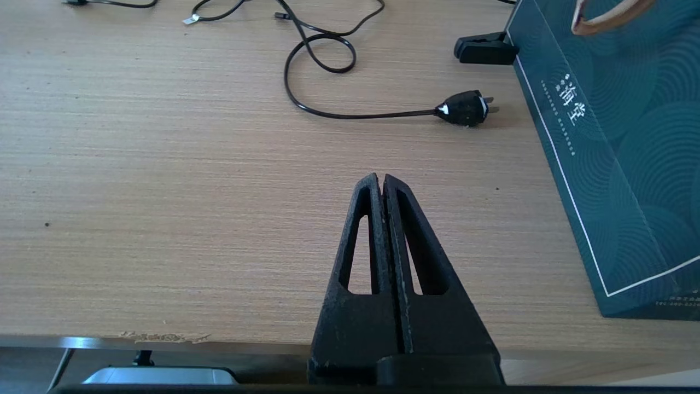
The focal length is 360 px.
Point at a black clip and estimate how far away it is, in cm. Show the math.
Location: (482, 50)
Edges: (454, 48), (518, 48)
Span in the image = 518 − 454 = 64 px
Actual span ≈ 6.3 cm
Depth = focal length × actual span / span in the image = 360 × 6.3 / 64 = 35.4 cm
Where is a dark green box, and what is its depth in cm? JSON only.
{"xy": [611, 81], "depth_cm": 23.8}
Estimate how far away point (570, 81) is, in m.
0.280
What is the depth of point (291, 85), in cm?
34.5
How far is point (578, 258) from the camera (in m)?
0.260
